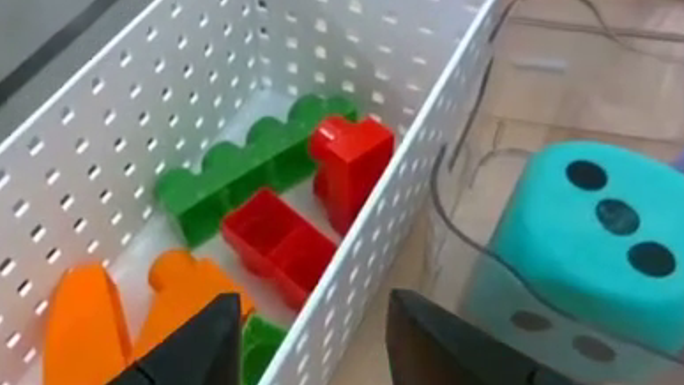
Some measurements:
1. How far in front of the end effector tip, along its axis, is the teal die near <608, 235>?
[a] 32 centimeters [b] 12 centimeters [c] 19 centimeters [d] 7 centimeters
[b] 12 centimeters
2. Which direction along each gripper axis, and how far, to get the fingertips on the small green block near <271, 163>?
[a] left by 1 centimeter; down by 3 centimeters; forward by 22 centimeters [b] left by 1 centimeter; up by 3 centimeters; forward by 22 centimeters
[a] left by 1 centimeter; down by 3 centimeters; forward by 22 centimeters
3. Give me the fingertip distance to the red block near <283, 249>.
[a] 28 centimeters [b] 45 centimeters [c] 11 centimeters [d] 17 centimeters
[d] 17 centimeters
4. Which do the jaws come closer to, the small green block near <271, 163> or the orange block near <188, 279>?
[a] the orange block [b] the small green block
[a] the orange block
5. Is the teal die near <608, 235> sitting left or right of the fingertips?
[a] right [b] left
[a] right
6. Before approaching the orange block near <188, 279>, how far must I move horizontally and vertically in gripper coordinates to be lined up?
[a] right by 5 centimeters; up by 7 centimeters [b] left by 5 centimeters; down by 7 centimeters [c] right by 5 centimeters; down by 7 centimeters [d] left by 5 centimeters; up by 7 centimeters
[b] left by 5 centimeters; down by 7 centimeters
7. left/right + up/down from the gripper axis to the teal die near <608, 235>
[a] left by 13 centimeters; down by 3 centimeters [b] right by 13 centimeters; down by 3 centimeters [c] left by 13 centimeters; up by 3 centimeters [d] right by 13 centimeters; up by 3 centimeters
[b] right by 13 centimeters; down by 3 centimeters
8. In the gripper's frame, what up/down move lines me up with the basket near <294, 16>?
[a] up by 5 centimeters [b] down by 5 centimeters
[a] up by 5 centimeters
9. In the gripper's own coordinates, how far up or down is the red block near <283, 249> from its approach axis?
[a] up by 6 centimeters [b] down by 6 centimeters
[b] down by 6 centimeters
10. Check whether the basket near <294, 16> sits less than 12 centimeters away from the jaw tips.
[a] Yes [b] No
[b] No
